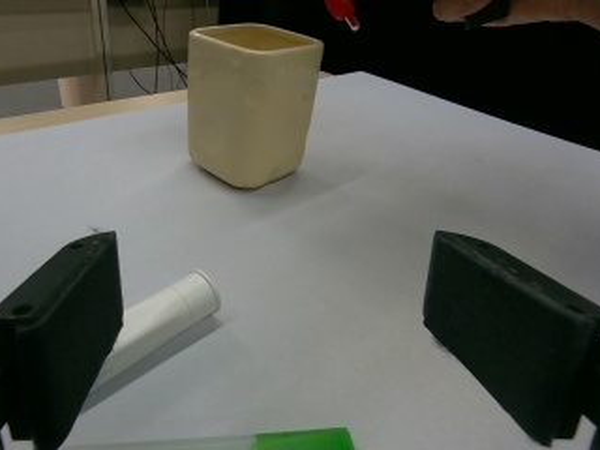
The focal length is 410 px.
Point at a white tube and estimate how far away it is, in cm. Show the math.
Location: (184, 302)
Endpoints: (135, 306), (160, 346)
Apparent span = √((160 − 135)² + (346 − 306)²) = 47 px
Physical span ≈ 2.3 cm
Depth = focal length × physical span / apparent span = 410 × 2.3 / 47 = 20.1 cm
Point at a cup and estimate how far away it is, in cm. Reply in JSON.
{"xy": [254, 60], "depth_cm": 26.9}
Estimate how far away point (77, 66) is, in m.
1.59
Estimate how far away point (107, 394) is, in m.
0.18
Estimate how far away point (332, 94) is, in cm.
57.6
